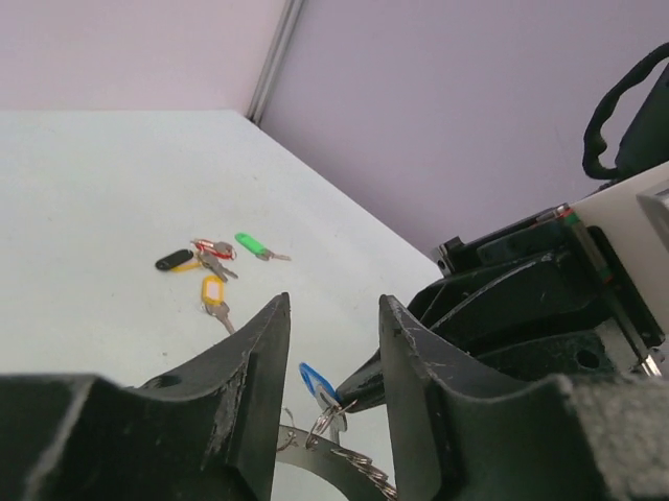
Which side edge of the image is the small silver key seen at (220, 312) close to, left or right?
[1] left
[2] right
1
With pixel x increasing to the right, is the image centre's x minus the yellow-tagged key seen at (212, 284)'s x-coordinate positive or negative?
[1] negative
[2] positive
2
